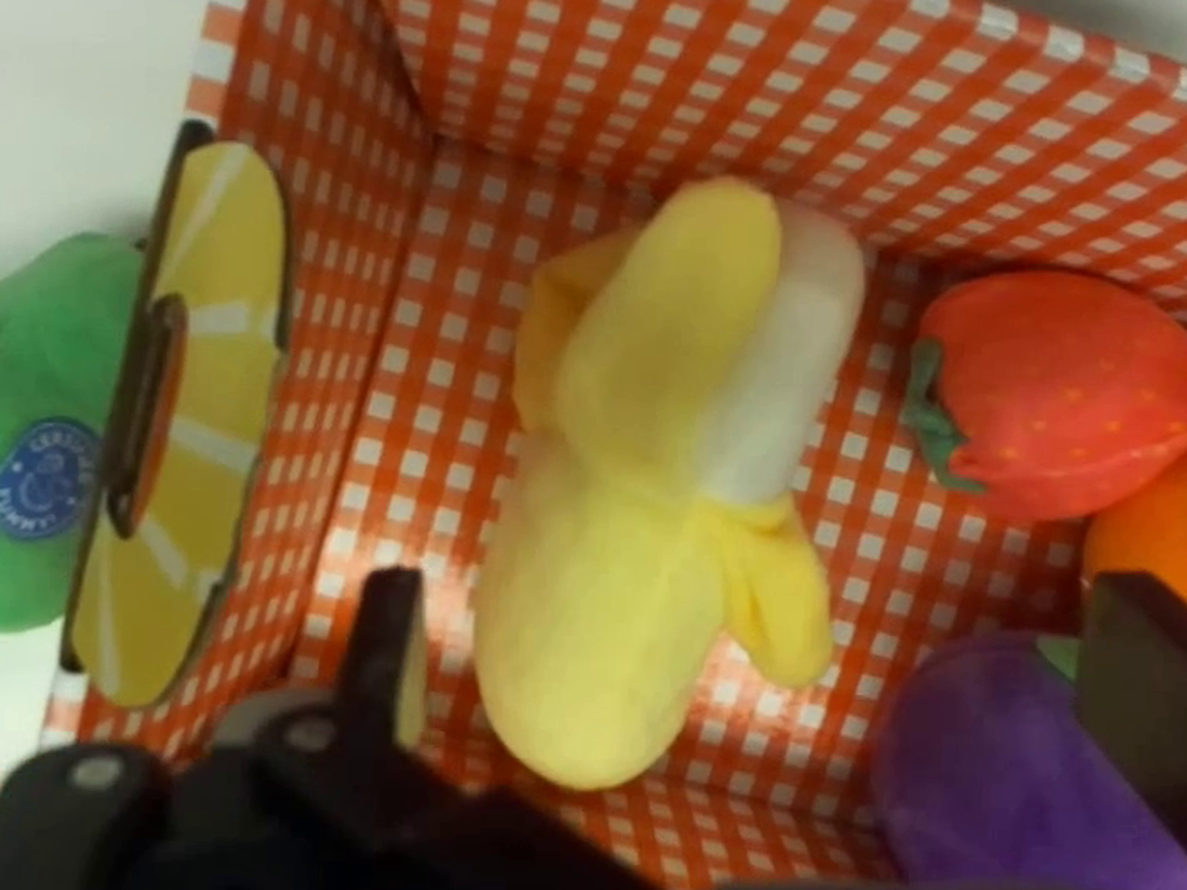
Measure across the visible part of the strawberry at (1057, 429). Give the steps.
Physical span ≈ 5.0 cm
Edges: (1057, 269), (1057, 520)
Span in the image = 520 − 269 = 251 px
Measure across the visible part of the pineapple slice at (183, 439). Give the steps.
Physical span ≈ 7.8 cm
Edges: (120, 707), (253, 149)
Span in the image = √((253 − 120)² + (707 − 149)²) = 574 px
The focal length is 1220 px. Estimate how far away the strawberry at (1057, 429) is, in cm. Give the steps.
Distance from the camera = focal length × physical span ÷ span in the image = 1220 × 5.0 ÷ 251 = 24.3 cm
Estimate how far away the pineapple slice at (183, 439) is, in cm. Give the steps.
Distance from the camera = focal length × physical span ÷ span in the image = 1220 × 7.8 ÷ 574 = 16.6 cm
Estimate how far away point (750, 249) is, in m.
0.205
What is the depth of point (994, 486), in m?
0.245
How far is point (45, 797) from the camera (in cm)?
10.4
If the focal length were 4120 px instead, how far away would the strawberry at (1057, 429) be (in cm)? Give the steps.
Distance from the camera = focal length × physical span ÷ span in the image = 4120 × 5.0 ÷ 251 = 82.1 cm
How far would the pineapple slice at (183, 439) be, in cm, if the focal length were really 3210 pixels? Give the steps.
Distance from the camera = focal length × physical span ÷ span in the image = 3210 × 7.8 ÷ 574 = 43.6 cm
